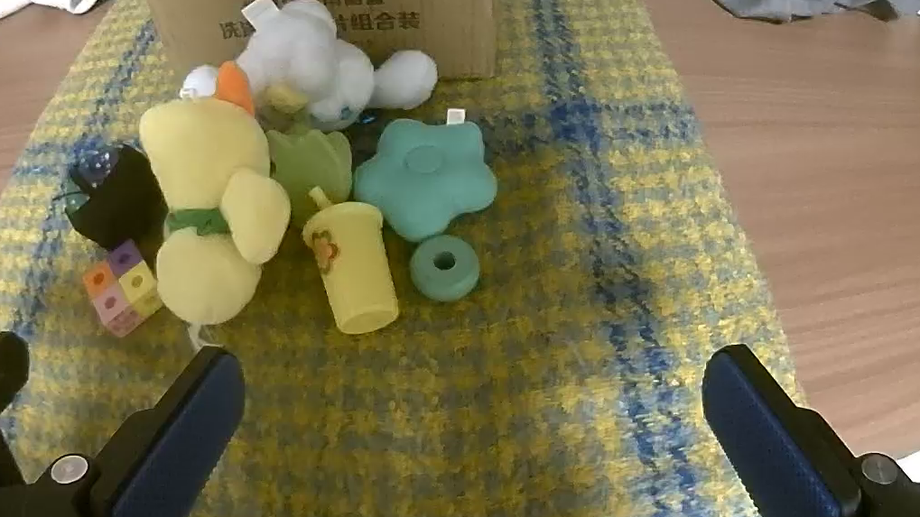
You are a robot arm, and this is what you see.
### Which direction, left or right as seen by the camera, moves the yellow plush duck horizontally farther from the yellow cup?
Left.

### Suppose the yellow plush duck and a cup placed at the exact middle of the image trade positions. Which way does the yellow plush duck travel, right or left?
Right.

